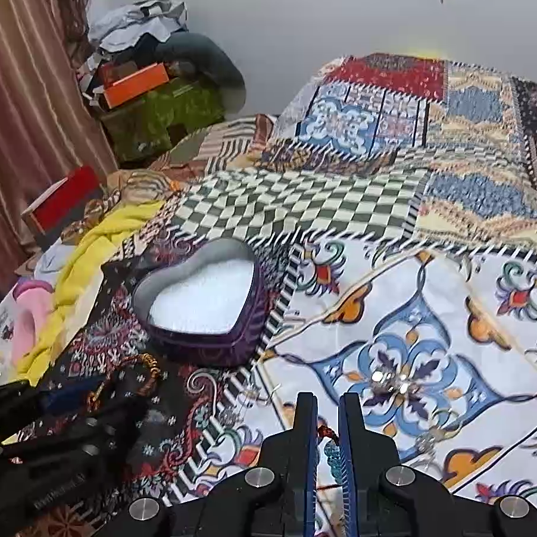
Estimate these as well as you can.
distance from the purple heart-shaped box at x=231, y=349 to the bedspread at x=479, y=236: 8 inches
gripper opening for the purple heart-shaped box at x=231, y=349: 3 inches
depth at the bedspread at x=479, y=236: 10 inches
